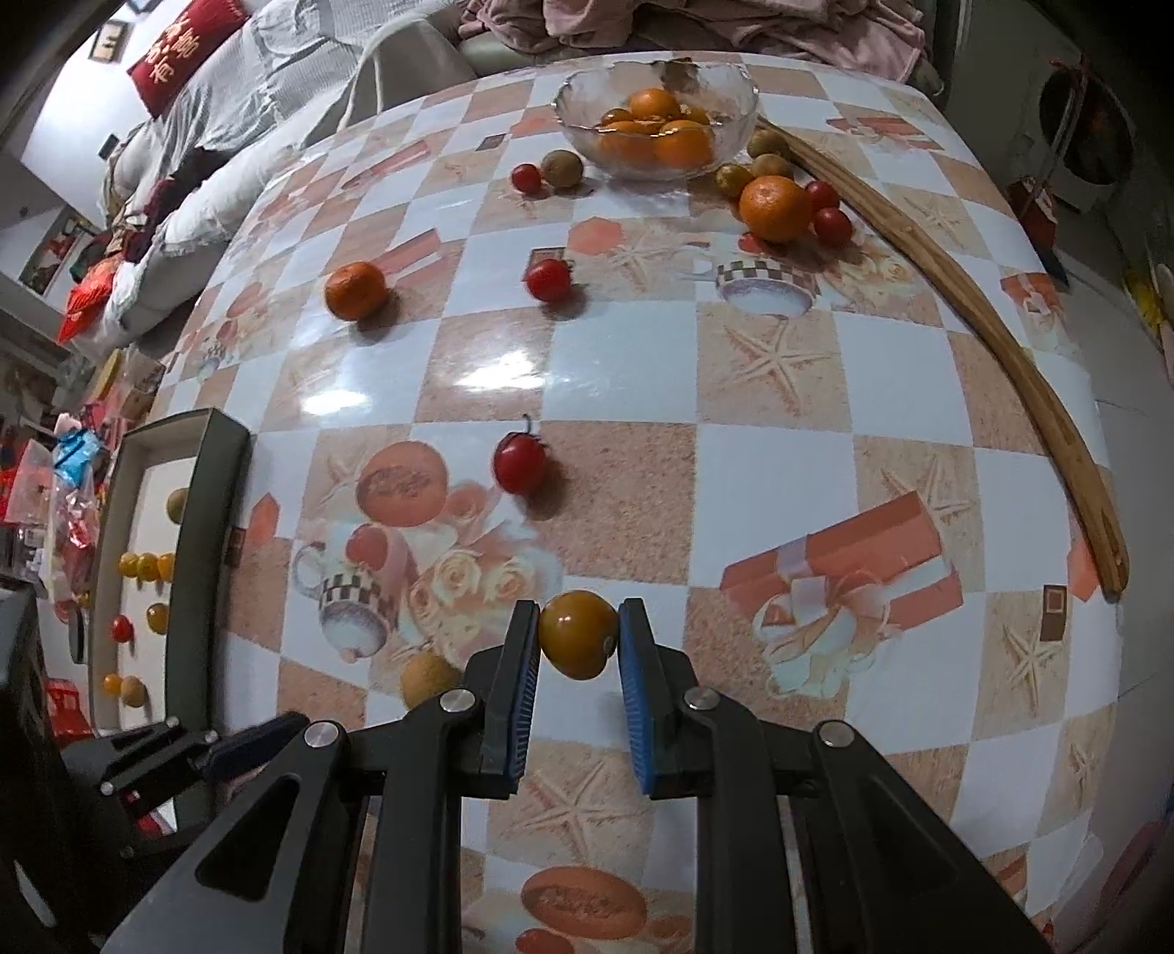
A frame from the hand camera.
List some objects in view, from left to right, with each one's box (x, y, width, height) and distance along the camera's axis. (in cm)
red cherry tomato: [492, 418, 55, 78], 16.8 cm
red cherry tomato: [511, 163, 33, 32], 22.6 cm
red cherry tomato: [524, 259, 48, 44], 19.5 cm
orange tangerine: [599, 120, 57, 46], 17.6 cm
orange tangerine: [656, 120, 56, 50], 17.4 cm
orange tangerine: [738, 175, 74, 68], 16.6 cm
red cherry tomato: [805, 180, 36, 31], 17.0 cm
red cherry tomato: [813, 208, 40, 39], 16.9 cm

